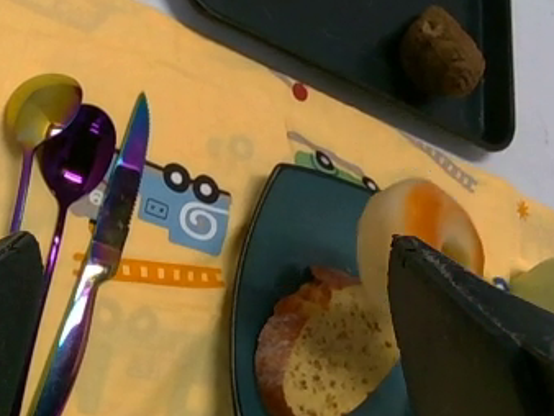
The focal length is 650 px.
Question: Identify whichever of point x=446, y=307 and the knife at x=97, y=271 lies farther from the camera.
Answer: the knife at x=97, y=271

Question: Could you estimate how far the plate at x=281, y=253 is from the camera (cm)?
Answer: 41.4 cm

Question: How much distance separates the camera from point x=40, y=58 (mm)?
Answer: 363 mm

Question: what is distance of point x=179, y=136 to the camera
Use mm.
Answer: 407 mm

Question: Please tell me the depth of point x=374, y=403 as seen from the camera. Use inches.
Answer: 16.8 in

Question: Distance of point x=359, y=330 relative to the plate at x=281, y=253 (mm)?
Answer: 69 mm

